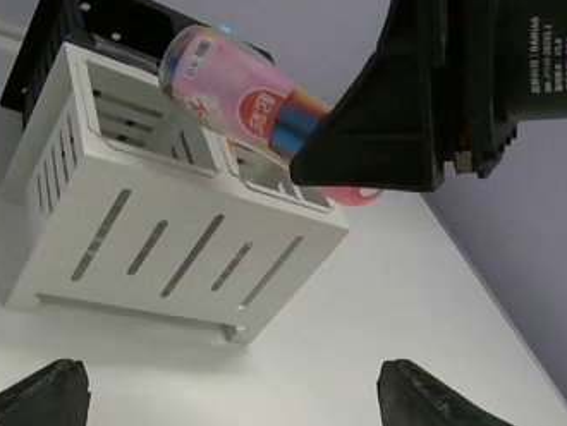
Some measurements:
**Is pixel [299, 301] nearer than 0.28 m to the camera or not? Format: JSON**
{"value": false}

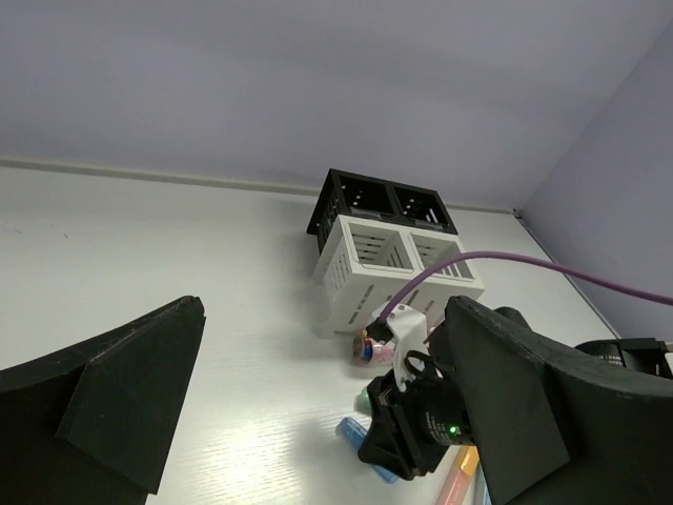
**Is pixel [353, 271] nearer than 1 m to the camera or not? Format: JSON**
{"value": true}

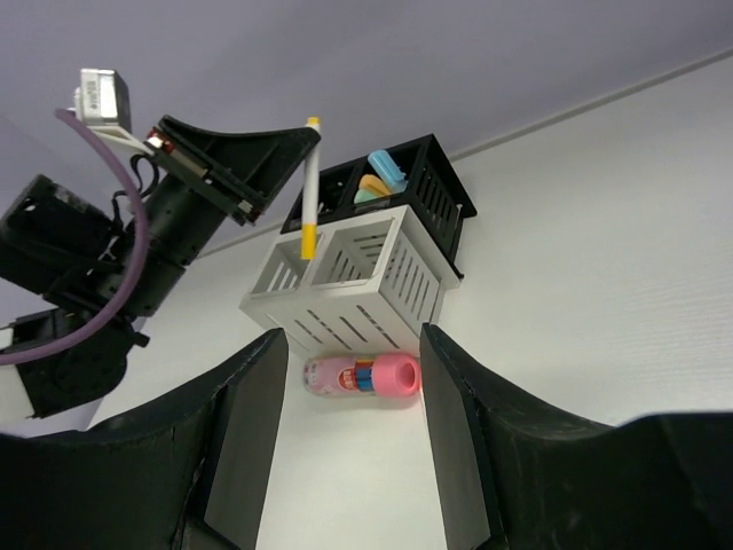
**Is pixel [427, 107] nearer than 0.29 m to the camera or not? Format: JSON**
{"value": false}

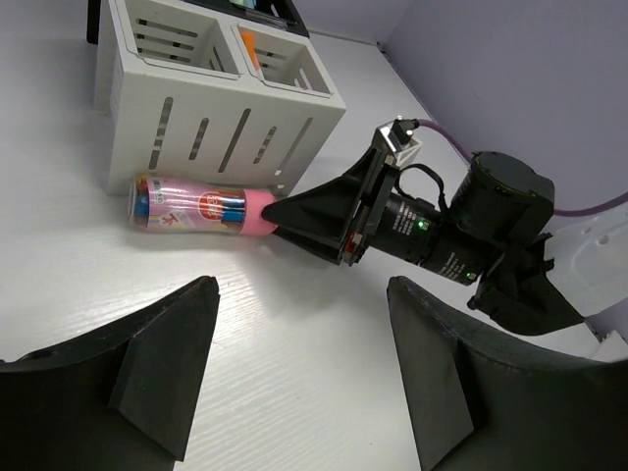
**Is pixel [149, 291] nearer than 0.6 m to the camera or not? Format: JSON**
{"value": true}

